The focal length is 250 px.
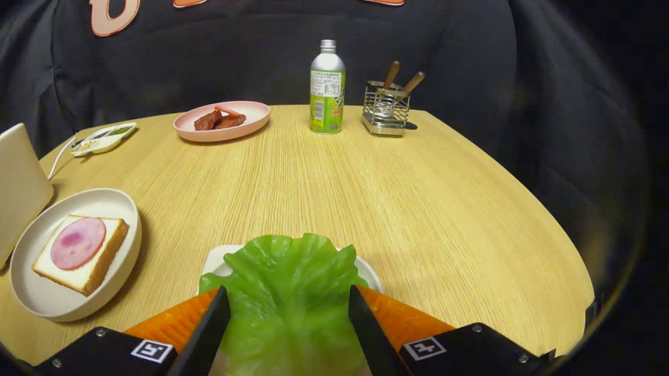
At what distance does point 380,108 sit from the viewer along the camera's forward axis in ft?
1.493

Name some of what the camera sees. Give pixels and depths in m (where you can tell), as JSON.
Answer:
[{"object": "wire rack", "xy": [386, 110]}, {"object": "round white plate", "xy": [43, 288]}, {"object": "table", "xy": [404, 191], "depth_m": 0.313}, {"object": "bread", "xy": [73, 279]}, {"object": "white tray", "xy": [367, 273], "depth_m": 0.183}, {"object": "bottle", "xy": [328, 87], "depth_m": 0.407}]

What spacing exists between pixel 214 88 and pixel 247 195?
22.62 inches

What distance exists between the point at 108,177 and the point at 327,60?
0.454m

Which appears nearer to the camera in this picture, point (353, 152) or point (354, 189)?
point (354, 189)

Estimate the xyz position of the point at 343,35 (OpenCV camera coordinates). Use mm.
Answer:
(51, -510, 589)

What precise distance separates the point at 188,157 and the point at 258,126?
6.00 inches

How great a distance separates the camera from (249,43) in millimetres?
567

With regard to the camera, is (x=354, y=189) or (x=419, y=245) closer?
(x=419, y=245)

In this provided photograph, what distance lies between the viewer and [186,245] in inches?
8.25

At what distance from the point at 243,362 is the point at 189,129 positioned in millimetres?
514

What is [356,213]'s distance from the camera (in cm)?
27.3

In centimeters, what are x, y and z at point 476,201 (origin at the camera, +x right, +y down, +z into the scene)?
(19.9, 2.0, 30.1)

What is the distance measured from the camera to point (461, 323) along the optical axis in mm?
154

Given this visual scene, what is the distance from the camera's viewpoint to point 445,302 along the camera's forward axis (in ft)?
0.567

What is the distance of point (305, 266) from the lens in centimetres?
16.9

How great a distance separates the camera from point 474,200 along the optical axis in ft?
0.997
